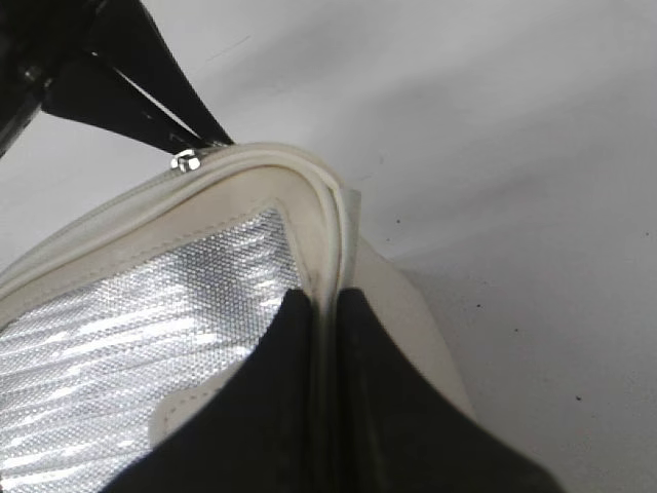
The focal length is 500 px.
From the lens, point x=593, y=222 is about 25.1 centimeters away.
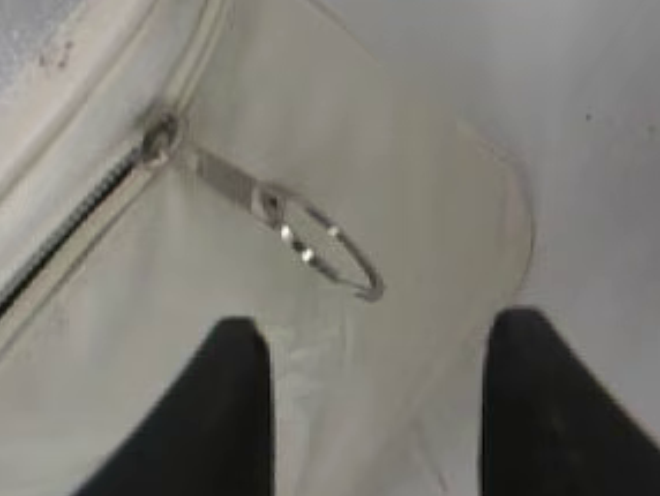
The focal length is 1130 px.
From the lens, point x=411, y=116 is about 26.6 centimeters away.
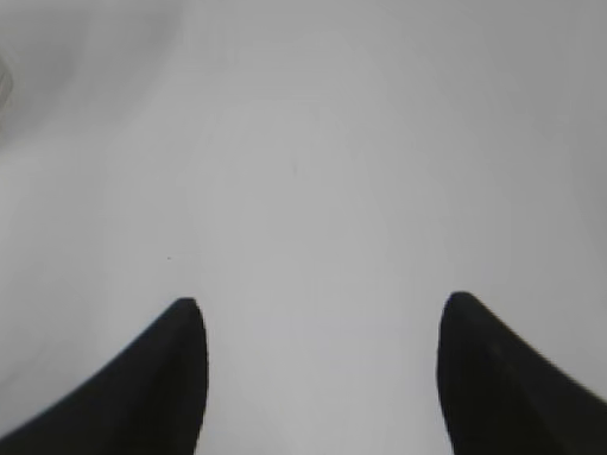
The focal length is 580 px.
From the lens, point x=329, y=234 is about 35.8 centimeters away.
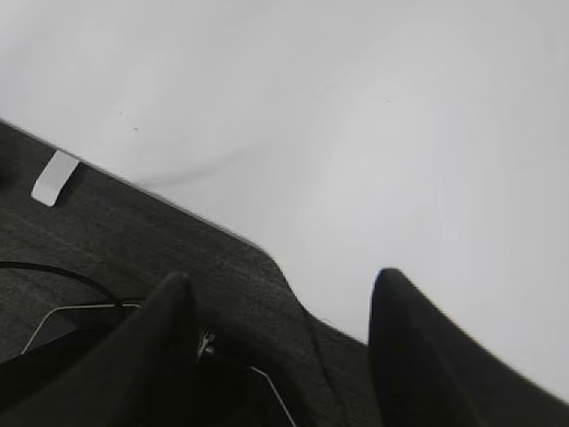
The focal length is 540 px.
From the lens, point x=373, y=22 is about 34.6 centimeters away.
